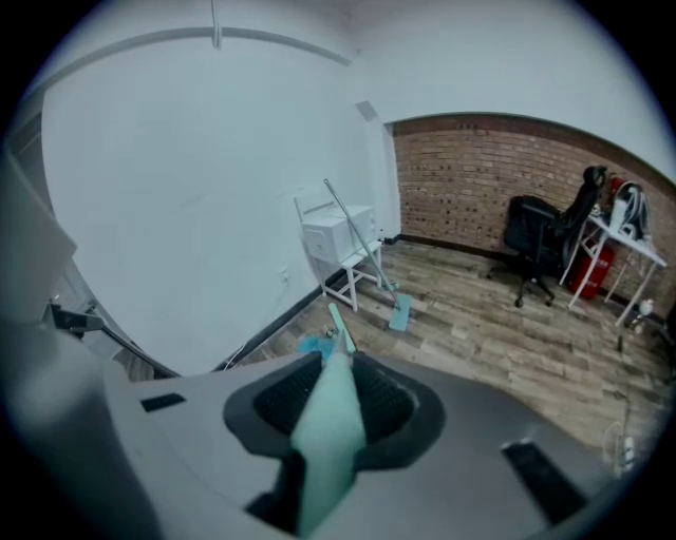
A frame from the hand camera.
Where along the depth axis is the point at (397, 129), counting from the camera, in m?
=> 1.34 m
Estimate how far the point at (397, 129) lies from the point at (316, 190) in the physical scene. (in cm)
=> 125 cm
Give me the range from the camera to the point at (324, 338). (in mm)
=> 1069 mm
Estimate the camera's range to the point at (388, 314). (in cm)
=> 113 cm
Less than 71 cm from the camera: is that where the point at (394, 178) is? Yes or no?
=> No
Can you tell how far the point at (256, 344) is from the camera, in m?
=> 1.07 m
